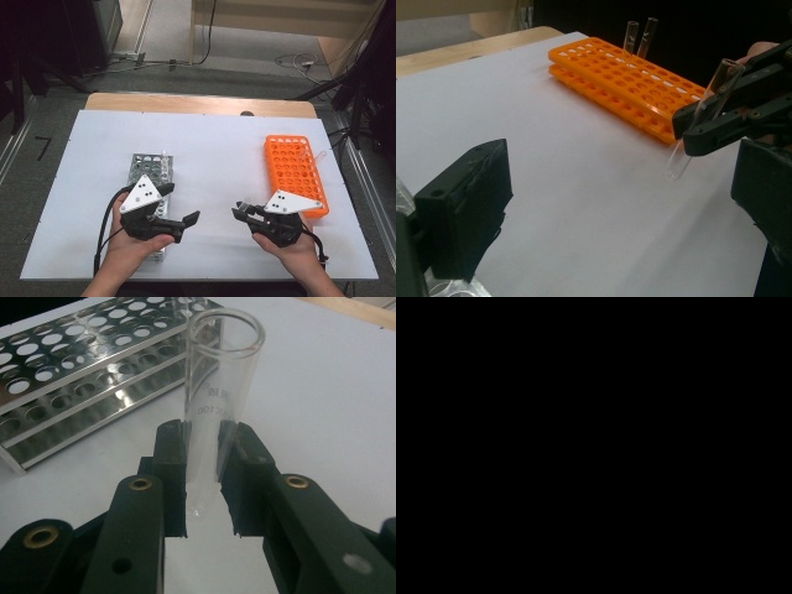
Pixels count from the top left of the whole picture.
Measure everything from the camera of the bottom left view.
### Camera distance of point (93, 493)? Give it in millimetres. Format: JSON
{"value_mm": 221}

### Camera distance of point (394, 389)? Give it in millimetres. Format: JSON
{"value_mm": 296}

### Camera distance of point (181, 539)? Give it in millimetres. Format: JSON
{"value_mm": 196}

